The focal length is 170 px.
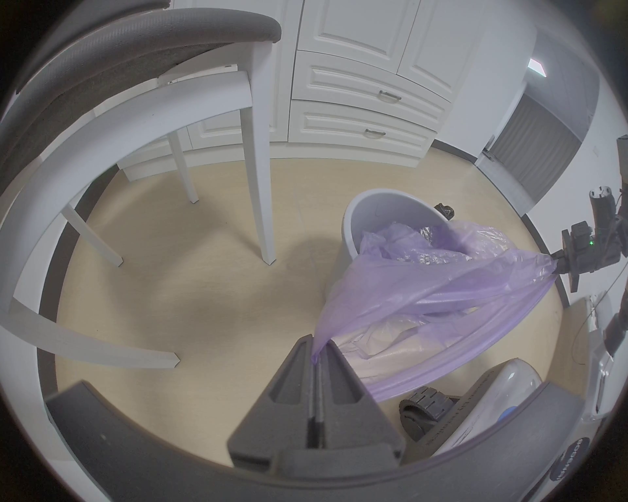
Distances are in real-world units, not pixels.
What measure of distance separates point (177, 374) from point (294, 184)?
0.675 meters

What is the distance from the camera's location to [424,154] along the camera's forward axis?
0.807m

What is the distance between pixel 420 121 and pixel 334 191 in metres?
0.605

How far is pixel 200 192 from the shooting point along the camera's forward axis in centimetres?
53.4

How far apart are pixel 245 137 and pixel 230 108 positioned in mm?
56

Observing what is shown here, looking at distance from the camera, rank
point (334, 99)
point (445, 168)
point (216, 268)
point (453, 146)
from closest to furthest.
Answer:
point (216, 268) → point (334, 99) → point (445, 168) → point (453, 146)

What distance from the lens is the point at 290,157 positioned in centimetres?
71.5

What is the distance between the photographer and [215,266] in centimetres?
39.8

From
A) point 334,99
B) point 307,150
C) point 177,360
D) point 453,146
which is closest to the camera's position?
point 177,360

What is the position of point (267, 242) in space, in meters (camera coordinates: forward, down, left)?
(0.345, -0.021, 0.096)

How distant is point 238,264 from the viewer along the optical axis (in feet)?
1.349

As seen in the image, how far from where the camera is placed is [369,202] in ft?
0.883

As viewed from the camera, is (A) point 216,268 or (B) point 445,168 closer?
(A) point 216,268

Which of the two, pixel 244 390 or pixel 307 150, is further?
pixel 307 150

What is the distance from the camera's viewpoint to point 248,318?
1.139 feet

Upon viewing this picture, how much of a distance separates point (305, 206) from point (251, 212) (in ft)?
0.591

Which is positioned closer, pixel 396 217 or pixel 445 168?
pixel 396 217

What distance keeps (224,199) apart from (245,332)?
44.0cm

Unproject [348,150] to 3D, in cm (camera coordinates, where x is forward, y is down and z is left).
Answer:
(74.1, -49.7, -17.0)

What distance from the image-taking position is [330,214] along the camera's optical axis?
55.4 cm

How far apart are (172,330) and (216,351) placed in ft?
0.395

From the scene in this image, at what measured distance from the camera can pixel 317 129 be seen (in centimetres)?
61.7

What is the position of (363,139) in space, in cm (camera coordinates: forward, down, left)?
(69.1, -53.0, -23.4)
